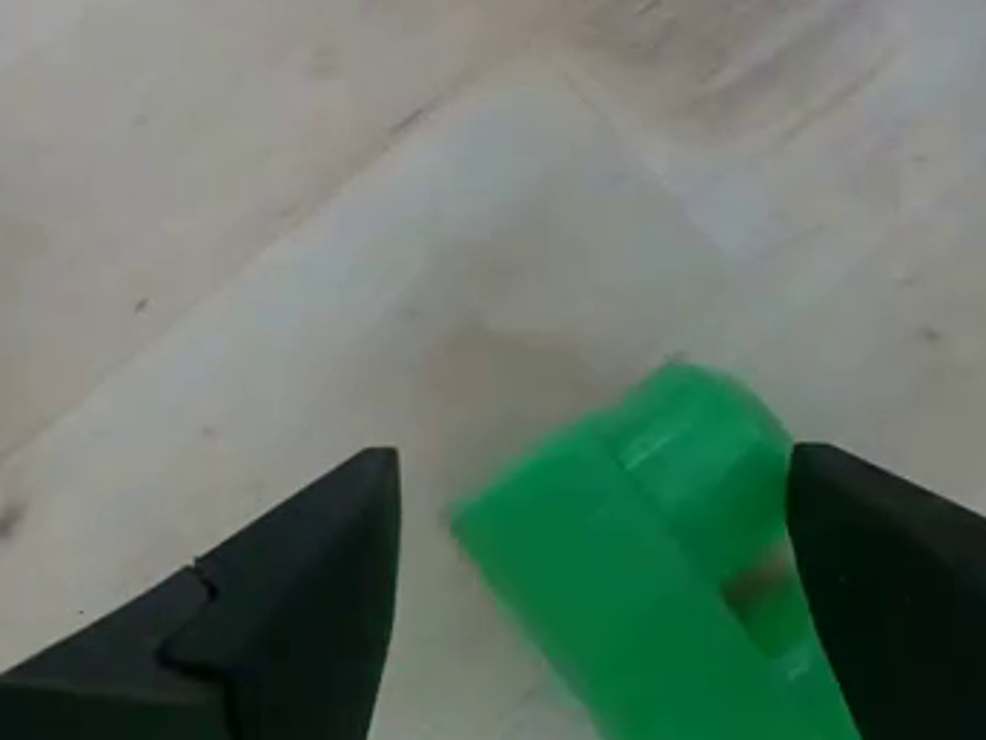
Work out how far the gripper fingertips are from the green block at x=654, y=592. 1.8cm
